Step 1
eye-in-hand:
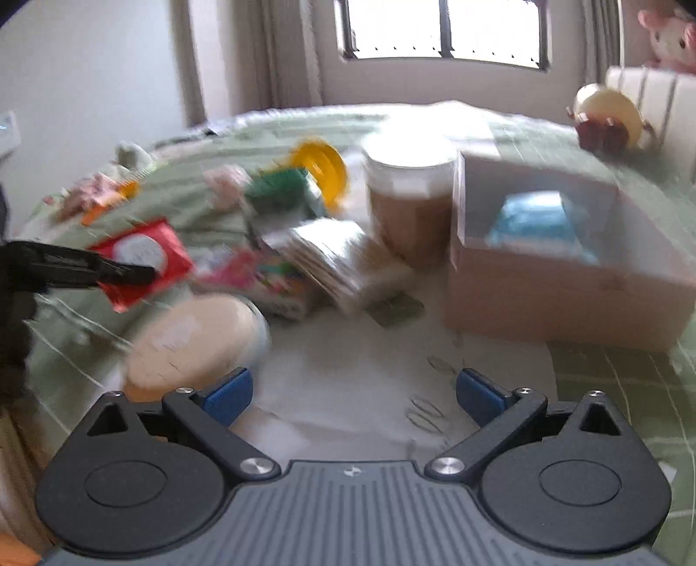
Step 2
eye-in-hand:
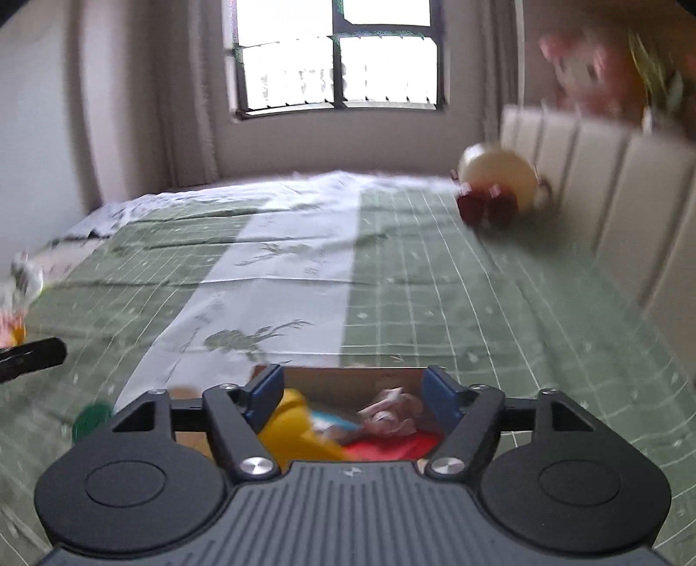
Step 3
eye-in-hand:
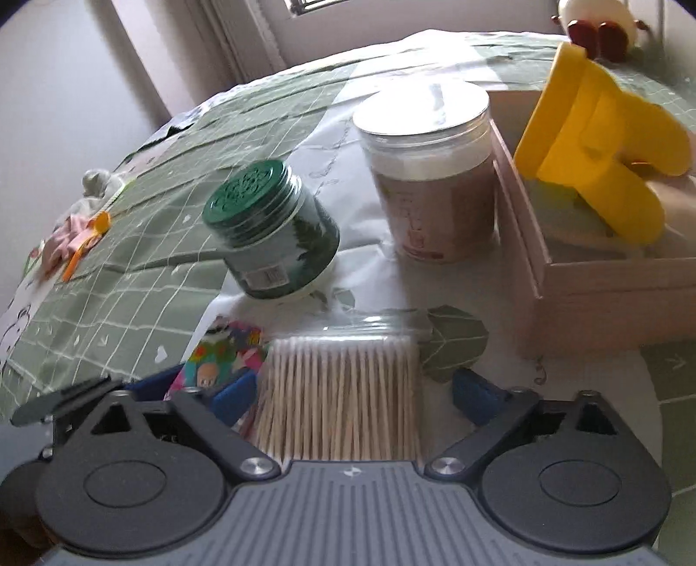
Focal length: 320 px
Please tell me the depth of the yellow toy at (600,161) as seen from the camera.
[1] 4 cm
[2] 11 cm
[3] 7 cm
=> 2
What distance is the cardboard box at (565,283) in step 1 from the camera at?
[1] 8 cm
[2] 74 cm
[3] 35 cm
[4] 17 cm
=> 4
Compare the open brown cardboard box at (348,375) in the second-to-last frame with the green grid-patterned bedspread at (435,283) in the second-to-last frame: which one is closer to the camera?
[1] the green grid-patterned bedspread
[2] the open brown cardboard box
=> 2
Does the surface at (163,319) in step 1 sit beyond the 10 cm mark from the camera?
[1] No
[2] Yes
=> 2
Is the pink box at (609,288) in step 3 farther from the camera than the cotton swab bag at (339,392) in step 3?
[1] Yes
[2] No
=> 2
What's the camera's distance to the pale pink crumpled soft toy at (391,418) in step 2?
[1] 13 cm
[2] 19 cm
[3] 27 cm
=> 3
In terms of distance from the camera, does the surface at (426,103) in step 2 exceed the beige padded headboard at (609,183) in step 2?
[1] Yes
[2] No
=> 1
